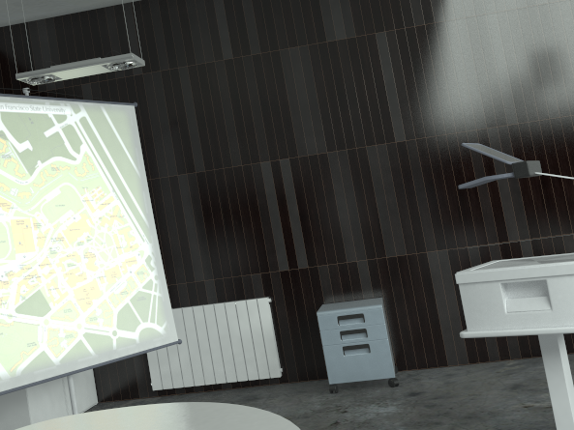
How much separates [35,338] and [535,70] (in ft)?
13.6

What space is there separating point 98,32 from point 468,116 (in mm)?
3094

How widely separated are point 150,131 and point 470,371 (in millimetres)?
3104

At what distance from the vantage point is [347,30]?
6811mm

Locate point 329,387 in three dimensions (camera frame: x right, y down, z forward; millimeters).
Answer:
(300, 1237, 6239)

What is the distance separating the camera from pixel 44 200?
17.7 ft

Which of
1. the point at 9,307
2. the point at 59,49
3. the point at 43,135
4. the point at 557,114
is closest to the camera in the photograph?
the point at 9,307

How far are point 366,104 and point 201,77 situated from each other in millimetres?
1349

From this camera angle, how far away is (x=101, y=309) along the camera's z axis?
5653 millimetres

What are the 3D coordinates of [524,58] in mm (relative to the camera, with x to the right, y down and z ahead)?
(1802, -1198, 6644)

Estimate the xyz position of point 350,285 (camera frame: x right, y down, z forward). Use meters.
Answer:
(0.49, 0.55, 6.78)

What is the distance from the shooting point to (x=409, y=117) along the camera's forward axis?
6.73m

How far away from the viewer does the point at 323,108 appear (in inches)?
268

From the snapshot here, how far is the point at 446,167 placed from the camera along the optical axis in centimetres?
669

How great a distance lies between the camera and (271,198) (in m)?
6.85

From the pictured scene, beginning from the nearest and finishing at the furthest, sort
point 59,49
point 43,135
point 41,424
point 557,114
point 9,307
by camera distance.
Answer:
point 41,424 → point 9,307 → point 43,135 → point 557,114 → point 59,49

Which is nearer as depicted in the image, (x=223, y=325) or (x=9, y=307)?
(x=9, y=307)

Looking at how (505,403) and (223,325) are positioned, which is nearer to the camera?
(505,403)

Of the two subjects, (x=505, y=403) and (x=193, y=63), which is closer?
(x=505, y=403)

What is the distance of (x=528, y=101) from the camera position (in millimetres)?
6628

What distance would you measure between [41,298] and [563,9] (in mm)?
4398

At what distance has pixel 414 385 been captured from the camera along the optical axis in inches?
244

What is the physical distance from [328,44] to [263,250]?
5.65ft
